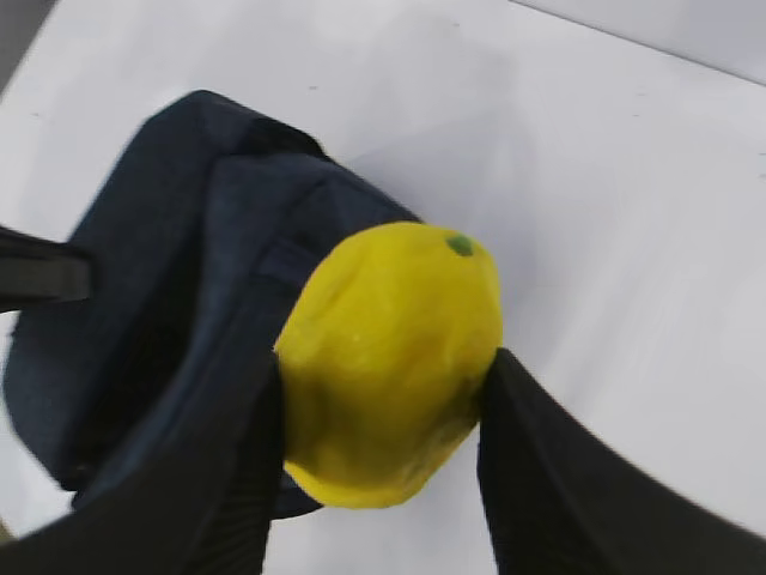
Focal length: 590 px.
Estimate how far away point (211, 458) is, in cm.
8.1
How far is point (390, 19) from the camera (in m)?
0.481
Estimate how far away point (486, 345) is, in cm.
11.6
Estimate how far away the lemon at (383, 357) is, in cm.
12.0
